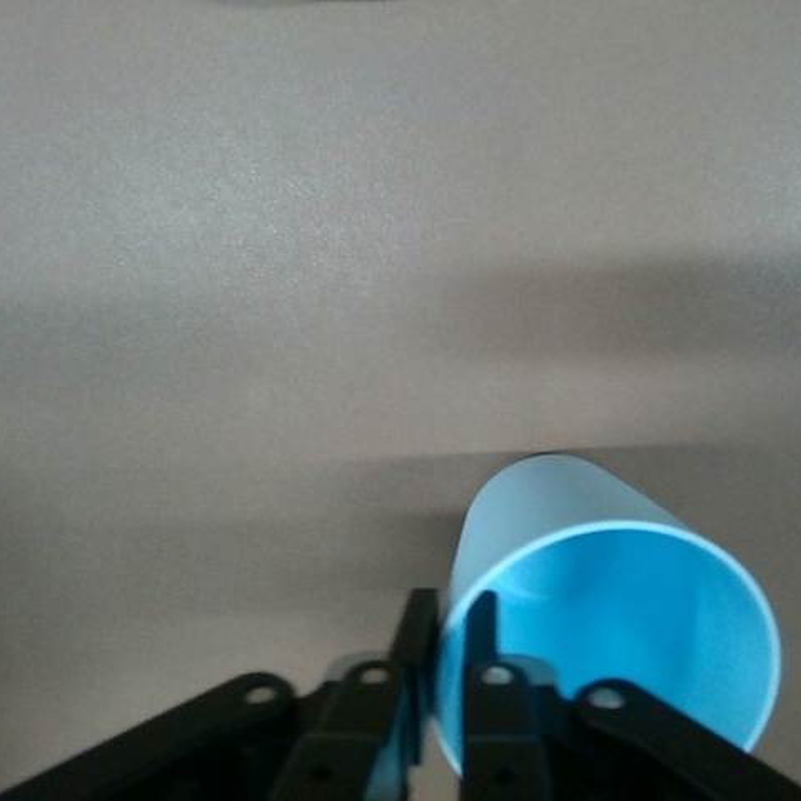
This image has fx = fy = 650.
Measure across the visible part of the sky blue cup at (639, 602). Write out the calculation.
Physical size ≈ 7.0 cm
Edge pixels: (445, 617), (762, 593)
Size in pixels = √((762 − 445)² + (617 − 593)²) = 318 px
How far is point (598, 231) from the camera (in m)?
0.200
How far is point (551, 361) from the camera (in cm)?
20.9
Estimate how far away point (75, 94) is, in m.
0.193
